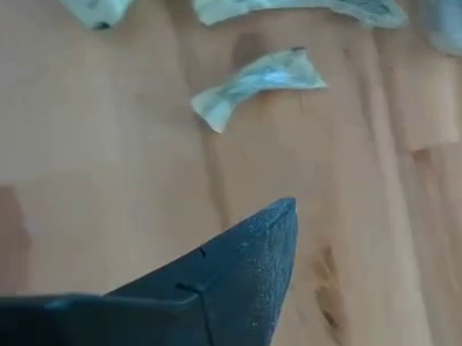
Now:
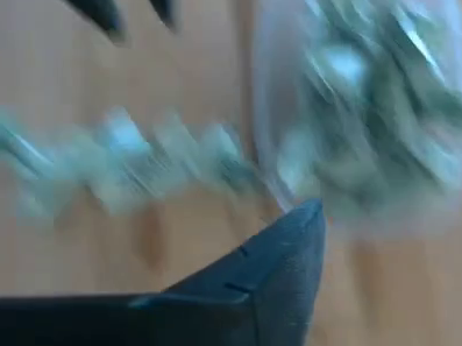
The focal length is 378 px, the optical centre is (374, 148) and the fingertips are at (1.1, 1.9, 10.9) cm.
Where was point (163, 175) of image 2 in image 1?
out of view
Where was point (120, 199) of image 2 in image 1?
[221, 6]
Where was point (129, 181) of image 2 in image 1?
out of view
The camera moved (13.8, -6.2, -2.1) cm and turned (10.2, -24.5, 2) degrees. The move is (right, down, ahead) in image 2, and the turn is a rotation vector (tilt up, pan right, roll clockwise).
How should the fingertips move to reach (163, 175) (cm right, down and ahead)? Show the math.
Match in image 1: out of view, so can't triangulate
Depth by eye ≈ 20.6 cm
Right of the camera = (x − centre x) × depth ÷ focal length = (163 − 374) × 20.6 ÷ 378 = -11.5 cm
Down from the camera = (y − centre y) × depth ÷ focal length = (175 − 148) × 20.6 ÷ 378 = 1.5 cm
From the fingertips = (right, down, depth) − fingertips = (-11.5, 1.5, 20.6) − (1.1, 1.9, 10.9) = (-12.6, -0.4, 9.7) cm
Would the fingertips close on that exact spot? no
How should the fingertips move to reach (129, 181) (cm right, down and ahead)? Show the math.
Match in image 1: out of view, so can't triangulate
Depth by eye ≈ 20.5 cm
Right of the camera = (x − centre x) × depth ÷ focal length = (129 − 374) × 20.5 ÷ 378 = -13.3 cm
Down from the camera = (y − centre y) × depth ÷ focal length = (181 − 148) × 20.5 ÷ 378 = 1.8 cm
From the fingertips = (right, down, depth) − fingertips = (-13.3, 1.8, 20.5) − (1.1, 1.9, 10.9) = (-14.4, -0.1, 9.6) cm
Would the fingertips close on that exact spot? no
